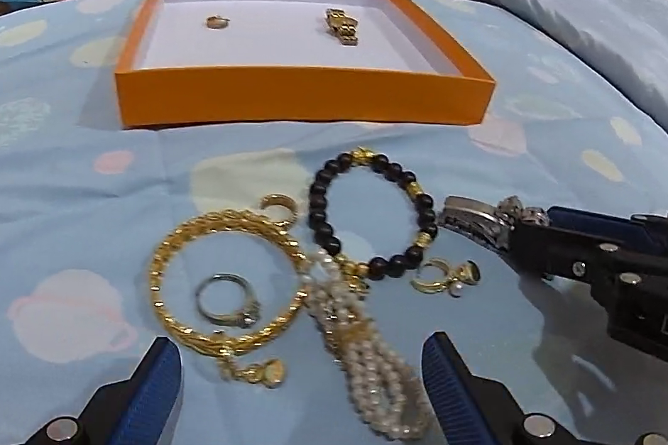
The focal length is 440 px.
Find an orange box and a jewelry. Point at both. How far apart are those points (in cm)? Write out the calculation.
Orange box: at (182, 72), depth: about 19.2 cm
Jewelry: at (245, 316), depth: about 14.6 cm
Gap across the image: about 10.9 cm
Depth gap = 19.2 - 14.6 = 4.6 cm
Straight-line distance = sqrt(gap across the image^2 + depth gap^2) = sqrt(10.9^2 + 4.6^2) = 11.8 cm
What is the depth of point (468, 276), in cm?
16.3
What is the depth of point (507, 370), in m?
0.14
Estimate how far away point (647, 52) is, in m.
0.36
